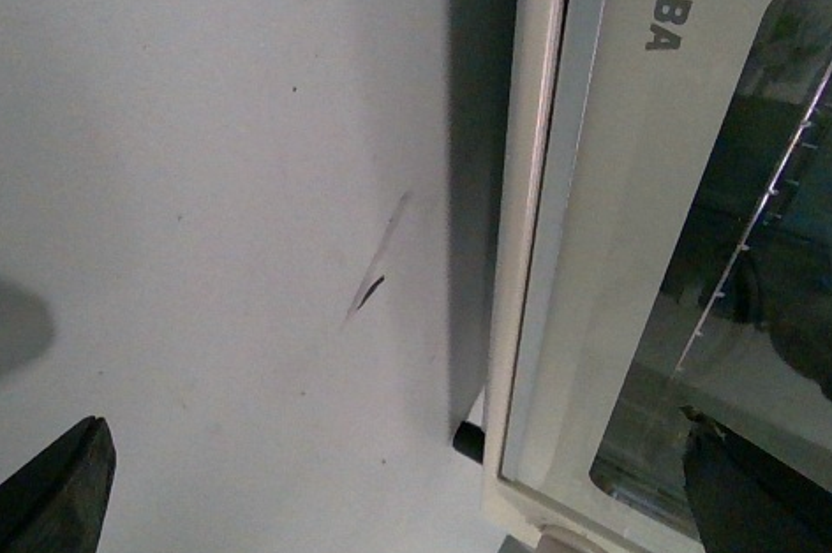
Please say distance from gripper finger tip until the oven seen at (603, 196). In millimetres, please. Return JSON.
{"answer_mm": 96}
